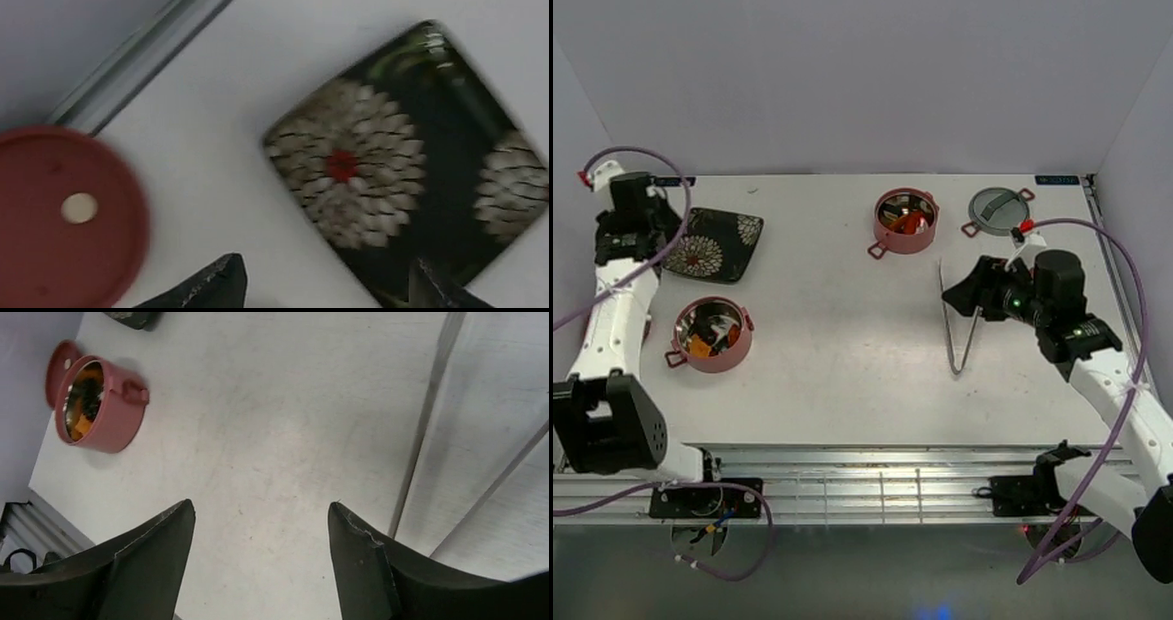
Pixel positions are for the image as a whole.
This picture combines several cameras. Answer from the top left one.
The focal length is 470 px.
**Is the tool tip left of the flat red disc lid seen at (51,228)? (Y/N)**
N

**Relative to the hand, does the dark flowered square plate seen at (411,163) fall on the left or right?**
right

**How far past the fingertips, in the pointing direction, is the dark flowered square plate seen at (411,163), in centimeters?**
19.9 cm

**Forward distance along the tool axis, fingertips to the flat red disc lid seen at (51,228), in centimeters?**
11.7 cm

